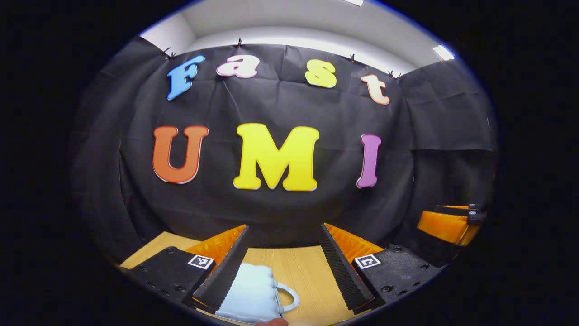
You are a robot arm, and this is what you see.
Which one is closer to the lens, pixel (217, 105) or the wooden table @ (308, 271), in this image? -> wooden table @ (308, 271)
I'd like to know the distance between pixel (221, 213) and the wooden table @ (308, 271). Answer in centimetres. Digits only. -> 45.6
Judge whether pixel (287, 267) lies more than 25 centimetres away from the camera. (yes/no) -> yes
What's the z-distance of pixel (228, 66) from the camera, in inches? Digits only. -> 21.0
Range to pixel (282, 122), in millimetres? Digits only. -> 585
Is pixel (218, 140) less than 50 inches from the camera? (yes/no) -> yes
